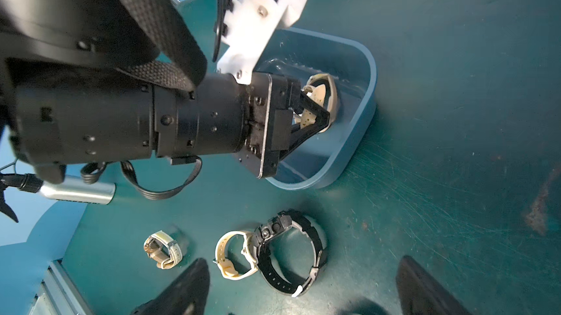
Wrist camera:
[request] Estimate the distance from the camera to the black watch at (289, 219). Use cm. Answer in JSON.
[reply] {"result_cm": 23.4}
[request] Does the beige watch at (226, 266) lie closer than 40 centimeters to the tips of the claw? Answer in JSON.
[reply] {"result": true}
[request] How far is the black watch at (289, 219) laterally from where the fingertips are, in cm? Answer in JSON. Use signs: + is left.
[reply] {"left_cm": 1.3}
